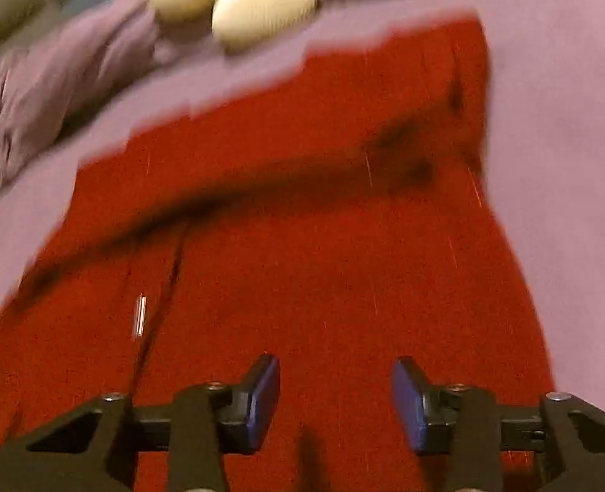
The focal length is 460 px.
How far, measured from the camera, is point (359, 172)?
0.277 m

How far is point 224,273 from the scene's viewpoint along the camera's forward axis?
0.274 meters

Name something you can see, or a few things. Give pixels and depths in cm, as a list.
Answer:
- button (140, 314): 28.4 cm

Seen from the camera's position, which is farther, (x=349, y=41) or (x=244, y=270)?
(x=349, y=41)

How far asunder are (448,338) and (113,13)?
2.786 ft

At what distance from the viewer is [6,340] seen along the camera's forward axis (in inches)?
13.99

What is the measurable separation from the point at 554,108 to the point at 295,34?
1.348ft

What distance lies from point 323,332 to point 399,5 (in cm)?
45.4

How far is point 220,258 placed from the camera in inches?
11.32

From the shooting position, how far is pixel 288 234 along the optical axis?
274mm

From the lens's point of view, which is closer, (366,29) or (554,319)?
(554,319)

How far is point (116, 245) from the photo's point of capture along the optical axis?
35.6cm

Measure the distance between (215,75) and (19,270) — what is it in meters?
0.373

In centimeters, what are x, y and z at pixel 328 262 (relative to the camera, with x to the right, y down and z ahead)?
(1.4, 0.8, 24.3)

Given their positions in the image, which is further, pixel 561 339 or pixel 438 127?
pixel 438 127

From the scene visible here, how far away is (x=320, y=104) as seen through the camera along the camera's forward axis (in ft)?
1.155

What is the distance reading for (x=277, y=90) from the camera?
40.4 cm

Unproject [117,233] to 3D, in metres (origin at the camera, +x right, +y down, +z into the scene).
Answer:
(-0.149, -0.010, 0.349)
